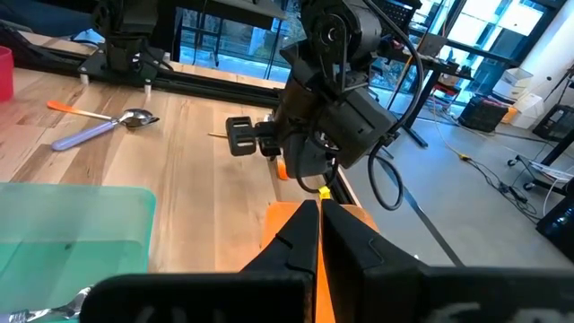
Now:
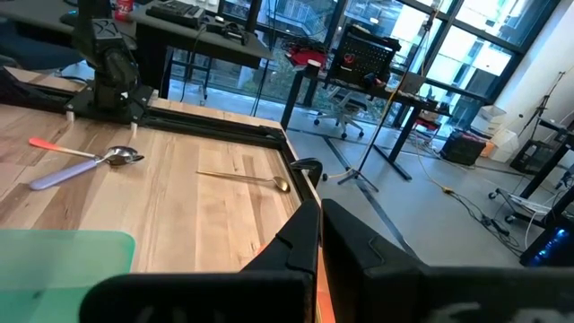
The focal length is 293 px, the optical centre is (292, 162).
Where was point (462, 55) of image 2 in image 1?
[488, 13]
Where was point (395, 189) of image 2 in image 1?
[411, 156]
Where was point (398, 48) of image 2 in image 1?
[419, 5]
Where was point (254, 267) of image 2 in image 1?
on the gripper
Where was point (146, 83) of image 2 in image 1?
[157, 47]
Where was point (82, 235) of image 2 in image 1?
[106, 192]
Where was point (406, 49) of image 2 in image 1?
[427, 8]
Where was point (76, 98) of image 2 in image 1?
[89, 61]
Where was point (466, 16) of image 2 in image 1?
out of view
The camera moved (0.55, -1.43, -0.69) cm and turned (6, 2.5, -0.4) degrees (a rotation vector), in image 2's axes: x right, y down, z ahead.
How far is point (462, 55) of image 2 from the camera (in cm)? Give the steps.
Match in image 1: (488, 13)
Lens distortion: small
With the camera's turn undone = (488, 13) rotated by (-6, -2.5, 0.4) degrees = (463, 54)
Parallax in x = 463 - 462 = 1 px, too small to triangulate
Estimated depth ≈ 445.0 cm
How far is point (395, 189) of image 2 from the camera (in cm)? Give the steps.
Match in image 1: (411, 156)
Lens distortion: small
With the camera's turn undone = (411, 156) rotated by (-6, -2.5, 0.4) degrees = (397, 187)
Parallax in x = 397 - 395 = 2 px, too small to triangulate
Estimated depth ≈ 280.2 cm
